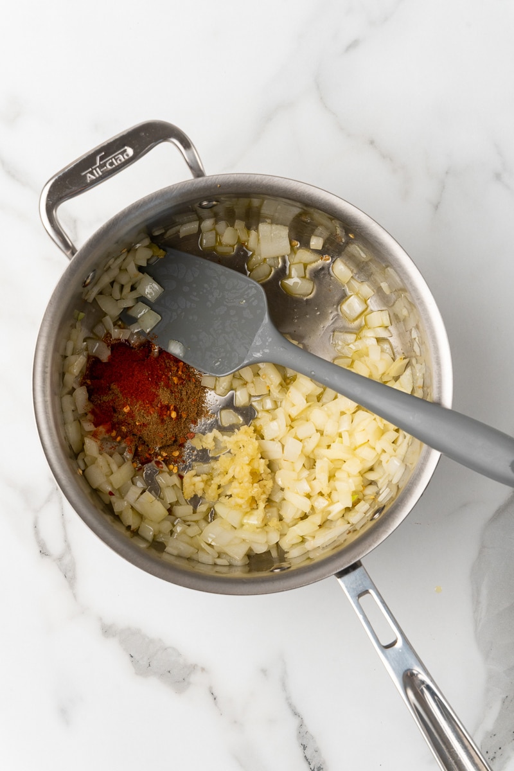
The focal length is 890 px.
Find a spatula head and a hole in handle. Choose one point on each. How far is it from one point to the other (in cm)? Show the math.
Spatula head: at (207, 312), depth: about 50.6 cm
Hole in handle: at (378, 620), depth: about 52.3 cm
Offset across the image: about 20.5 cm
Depth offset = 52.3 - 50.6 = 1.7 cm
Straight-line distance = sqrt(offset across the image^2 + depth offset^2) = sqrt(20.5^2 + 1.7^2) = 20.6 cm
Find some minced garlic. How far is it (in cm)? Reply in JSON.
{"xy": [232, 471], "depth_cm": 50.5}
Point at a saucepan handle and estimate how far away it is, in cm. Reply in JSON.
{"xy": [107, 168], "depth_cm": 45.0}
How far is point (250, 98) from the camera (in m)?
0.53
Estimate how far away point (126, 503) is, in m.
0.49
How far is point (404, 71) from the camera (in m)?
0.53
